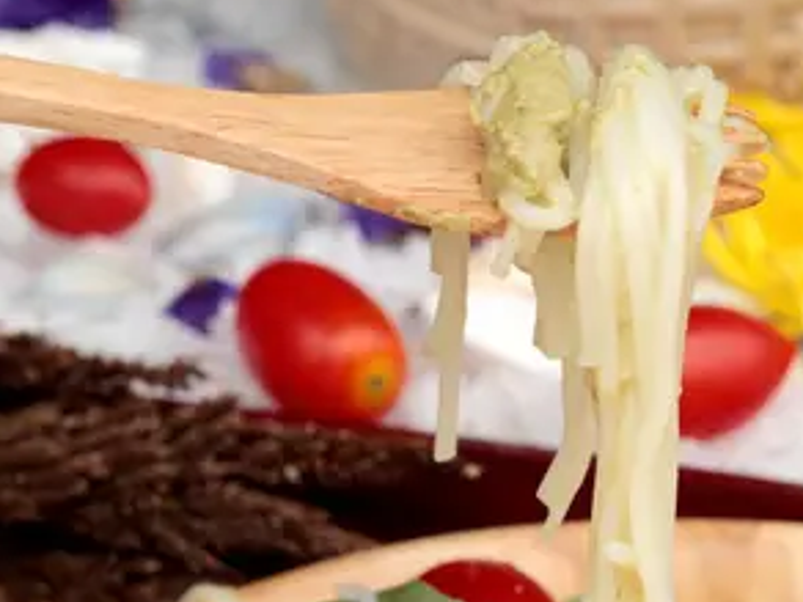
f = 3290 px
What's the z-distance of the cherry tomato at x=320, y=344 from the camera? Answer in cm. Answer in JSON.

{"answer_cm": 53.8}

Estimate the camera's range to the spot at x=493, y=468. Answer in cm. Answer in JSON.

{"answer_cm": 51.9}

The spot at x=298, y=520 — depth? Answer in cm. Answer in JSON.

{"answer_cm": 50.9}

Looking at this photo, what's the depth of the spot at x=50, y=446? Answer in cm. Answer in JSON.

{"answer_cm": 50.4}

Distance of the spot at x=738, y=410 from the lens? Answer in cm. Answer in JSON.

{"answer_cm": 54.3}

